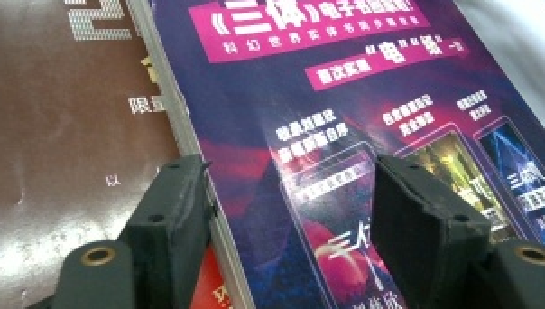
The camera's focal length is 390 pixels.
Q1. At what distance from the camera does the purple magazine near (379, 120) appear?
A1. 5.8 in.

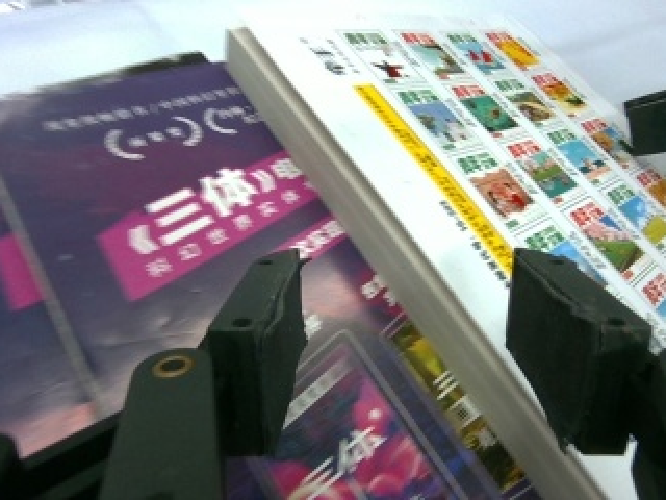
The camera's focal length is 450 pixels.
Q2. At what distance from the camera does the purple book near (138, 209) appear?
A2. 5.6 in.

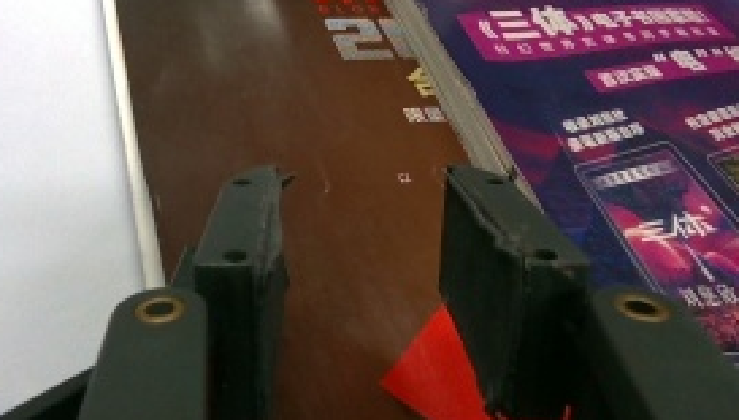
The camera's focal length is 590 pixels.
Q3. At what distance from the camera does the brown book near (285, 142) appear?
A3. 6.1 in.

